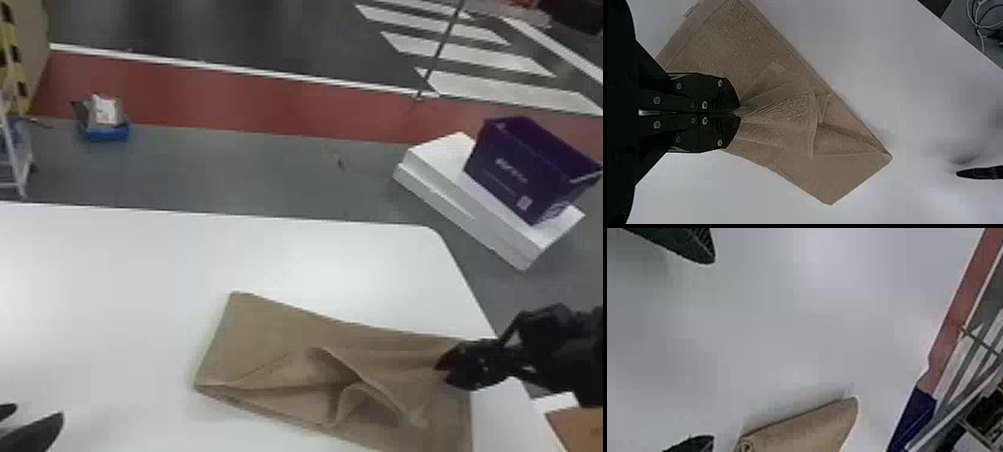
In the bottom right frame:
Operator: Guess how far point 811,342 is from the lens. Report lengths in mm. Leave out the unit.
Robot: 356
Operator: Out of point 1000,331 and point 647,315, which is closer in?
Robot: point 647,315
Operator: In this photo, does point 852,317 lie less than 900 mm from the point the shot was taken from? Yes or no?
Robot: yes
